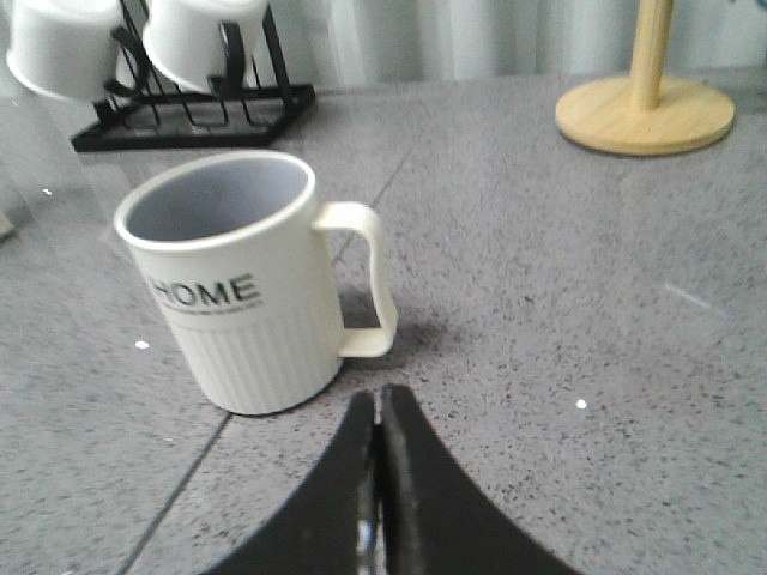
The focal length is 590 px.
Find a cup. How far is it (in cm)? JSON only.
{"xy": [222, 252], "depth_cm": 21.1}
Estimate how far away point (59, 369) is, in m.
0.322
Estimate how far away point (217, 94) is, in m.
0.500
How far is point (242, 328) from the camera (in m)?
0.235
